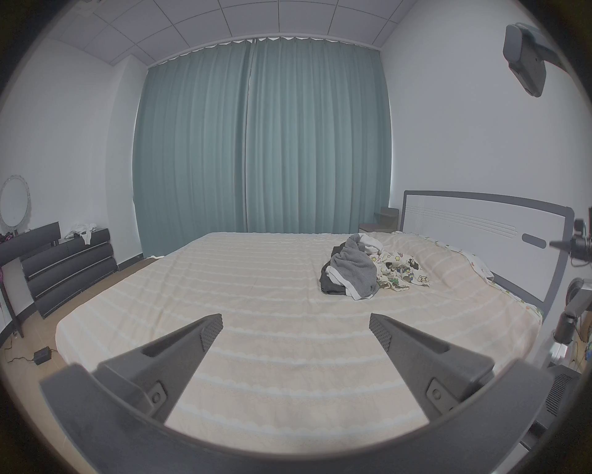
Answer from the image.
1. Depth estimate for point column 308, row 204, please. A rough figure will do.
Approximately 1.7 m.
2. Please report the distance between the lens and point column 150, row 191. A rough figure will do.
Approximately 1.6 m.
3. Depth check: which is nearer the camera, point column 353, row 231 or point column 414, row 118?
Point column 414, row 118.
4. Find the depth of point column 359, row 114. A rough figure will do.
Approximately 1.5 m.
